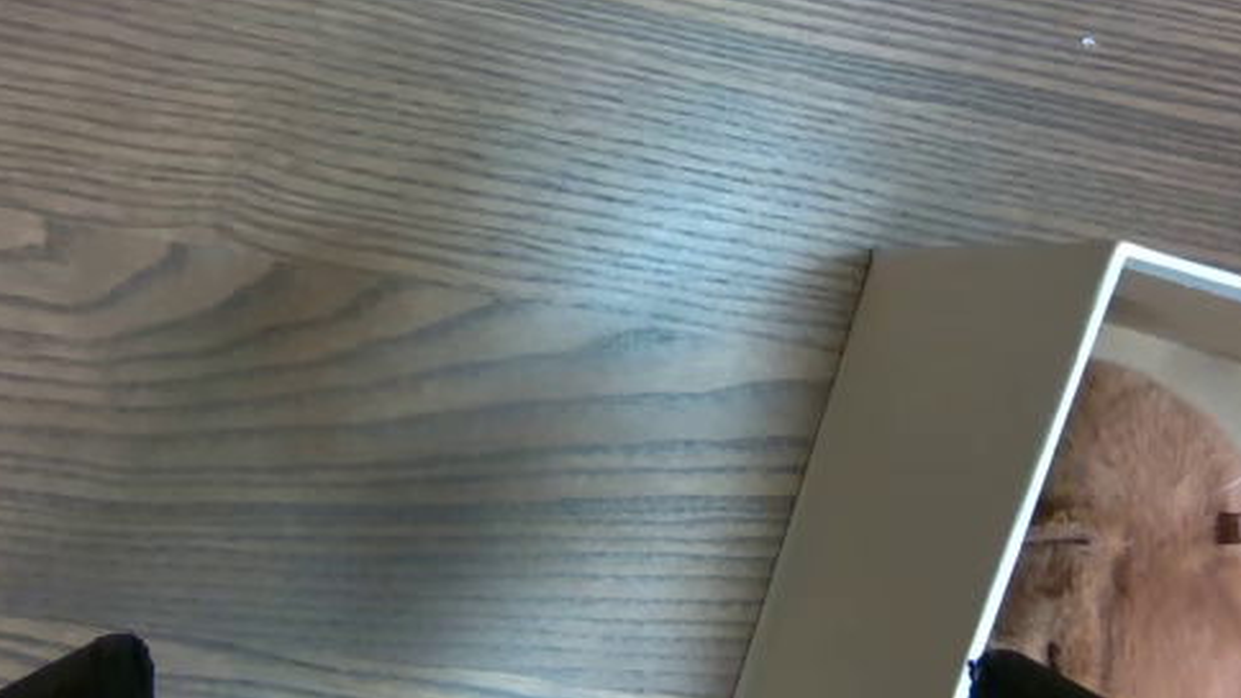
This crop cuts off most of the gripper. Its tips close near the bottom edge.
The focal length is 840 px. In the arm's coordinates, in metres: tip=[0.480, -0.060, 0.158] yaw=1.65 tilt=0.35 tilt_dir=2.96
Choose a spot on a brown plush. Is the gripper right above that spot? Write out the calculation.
Brown plush: at (1152, 583)
Spot straight below the gripper: (511, 429)
Error right in the image ≈ 0.128 m
Error up in the image ≈ -0.015 m
Image right, in the arm's axes = (cos(yaw), sin(yaw)) = (cos(1.65), sin(1.65)) = (-0.079, 0.997)
Image up, in the arm's axes = (-sin(yaw), cos(yaw)) = (-0.997, -0.079)
Move = error right * image right + error up * image up = 0.128 * (-0.079, 0.997) + (-0.015) * (-0.997, -0.079) = (0.005, 0.129) m
Target = tip + move = (0.480, -0.060) + (0.005, 0.129) = (0.485, 0.069) m
Distance to move = sqrt(0.005^2 + 0.129^2) = 0.129 m
Lined up (within 0.02 m)? 0.129 >= 0.02, so no
